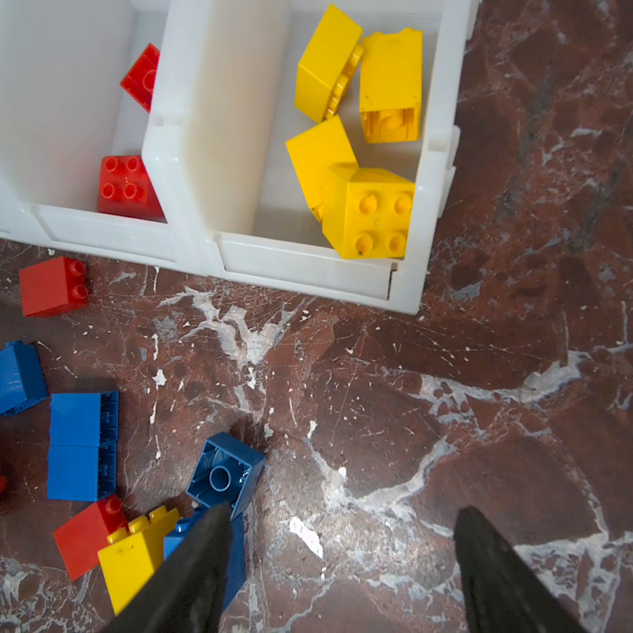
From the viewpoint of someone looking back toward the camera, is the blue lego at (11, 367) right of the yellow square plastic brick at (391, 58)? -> yes
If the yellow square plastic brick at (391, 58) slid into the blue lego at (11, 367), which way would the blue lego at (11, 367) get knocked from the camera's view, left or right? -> left
